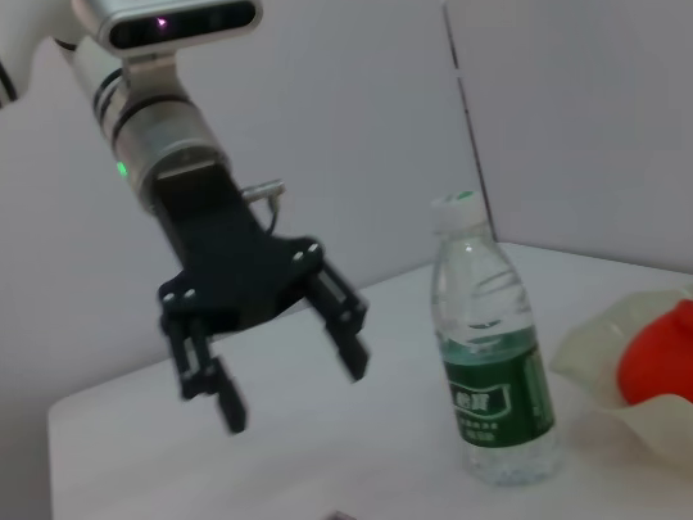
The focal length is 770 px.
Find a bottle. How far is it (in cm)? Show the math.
Position in the image: (490, 347)
Opposite edges: (455, 198), (519, 483)
Size in pixels = sqrt((519 - 455)^2 + (483 - 198)^2) = 292 px
Physical size: about 17.6 cm
Distance from the camera = focal length * physical size / size in pixels = 770 * 17.6 / 292 = 46.4 cm
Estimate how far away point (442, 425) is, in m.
0.58
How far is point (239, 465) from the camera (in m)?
0.60
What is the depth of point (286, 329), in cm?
90.5
